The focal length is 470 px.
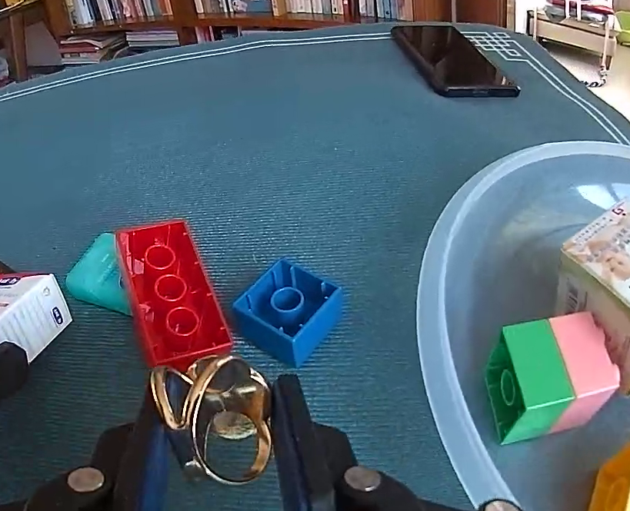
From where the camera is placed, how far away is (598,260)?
0.146 metres

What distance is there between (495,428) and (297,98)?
0.935ft

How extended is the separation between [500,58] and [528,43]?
77mm

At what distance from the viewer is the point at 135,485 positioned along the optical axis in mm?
72

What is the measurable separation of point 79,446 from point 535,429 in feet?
0.552

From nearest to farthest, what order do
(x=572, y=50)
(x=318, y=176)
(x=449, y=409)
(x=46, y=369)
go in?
(x=449, y=409) < (x=46, y=369) < (x=318, y=176) < (x=572, y=50)

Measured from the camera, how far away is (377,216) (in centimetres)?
24.5

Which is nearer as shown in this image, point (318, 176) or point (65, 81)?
point (318, 176)

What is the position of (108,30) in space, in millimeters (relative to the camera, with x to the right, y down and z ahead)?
(-726, -853, 1495)

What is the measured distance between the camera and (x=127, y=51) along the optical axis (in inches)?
60.24

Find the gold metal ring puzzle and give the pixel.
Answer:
[222, 416]

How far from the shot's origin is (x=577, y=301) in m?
0.159

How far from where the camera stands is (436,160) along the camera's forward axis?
0.282 metres

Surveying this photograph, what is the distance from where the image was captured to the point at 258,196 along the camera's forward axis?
10.39 inches

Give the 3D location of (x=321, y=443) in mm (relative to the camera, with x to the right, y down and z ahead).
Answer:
(2, 38, 91)

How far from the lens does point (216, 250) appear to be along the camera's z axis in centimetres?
23.3

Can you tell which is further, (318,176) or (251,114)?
(251,114)

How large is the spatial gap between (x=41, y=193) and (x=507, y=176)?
0.958ft
